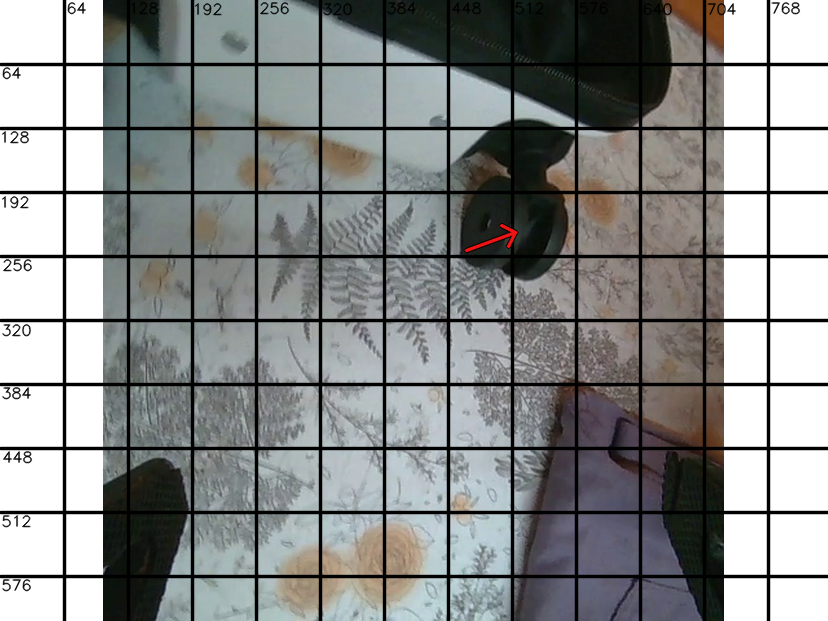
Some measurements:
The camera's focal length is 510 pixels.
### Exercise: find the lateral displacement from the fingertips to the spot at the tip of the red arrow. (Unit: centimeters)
right 5.2

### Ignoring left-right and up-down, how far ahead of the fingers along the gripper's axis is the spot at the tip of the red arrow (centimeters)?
20.4

